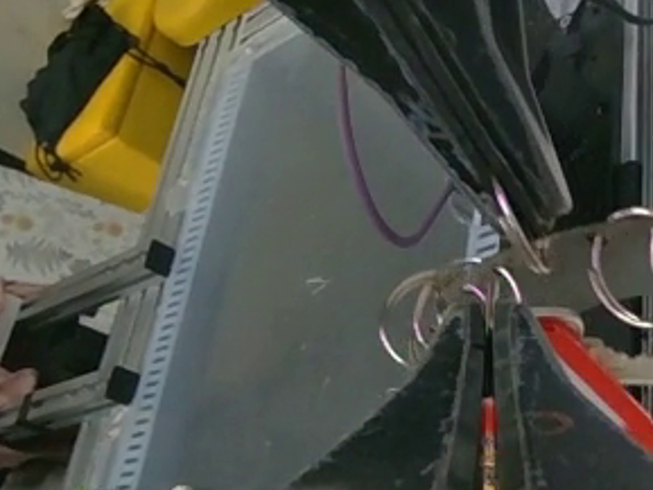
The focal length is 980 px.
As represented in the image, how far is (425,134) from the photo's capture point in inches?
6.73

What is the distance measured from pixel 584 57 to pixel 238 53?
52.0cm

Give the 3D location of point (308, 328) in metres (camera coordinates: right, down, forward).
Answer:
(-0.010, 0.060, 0.729)

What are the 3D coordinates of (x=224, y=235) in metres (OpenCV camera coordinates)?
(-0.085, -0.009, 0.893)

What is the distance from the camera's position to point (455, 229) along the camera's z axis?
652 millimetres

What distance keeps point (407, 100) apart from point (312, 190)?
2.113 ft

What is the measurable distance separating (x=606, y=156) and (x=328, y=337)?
24.5 centimetres

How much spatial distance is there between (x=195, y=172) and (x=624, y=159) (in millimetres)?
530

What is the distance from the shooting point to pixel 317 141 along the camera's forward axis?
841mm

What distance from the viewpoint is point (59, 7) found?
2873 mm

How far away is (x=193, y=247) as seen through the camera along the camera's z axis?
925mm

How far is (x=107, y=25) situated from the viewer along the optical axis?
2594 millimetres

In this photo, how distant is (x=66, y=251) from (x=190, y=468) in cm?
193.0

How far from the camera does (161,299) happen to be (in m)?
0.922

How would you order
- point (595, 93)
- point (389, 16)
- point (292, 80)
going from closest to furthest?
1. point (389, 16)
2. point (595, 93)
3. point (292, 80)

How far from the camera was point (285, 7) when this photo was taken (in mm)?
159

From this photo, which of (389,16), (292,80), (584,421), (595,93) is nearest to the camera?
(584,421)

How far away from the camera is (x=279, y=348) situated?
2.453ft

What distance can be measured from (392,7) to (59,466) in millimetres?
921

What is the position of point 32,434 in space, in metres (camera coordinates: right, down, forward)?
(-0.268, 0.176, 0.982)

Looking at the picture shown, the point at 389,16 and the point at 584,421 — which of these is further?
the point at 389,16
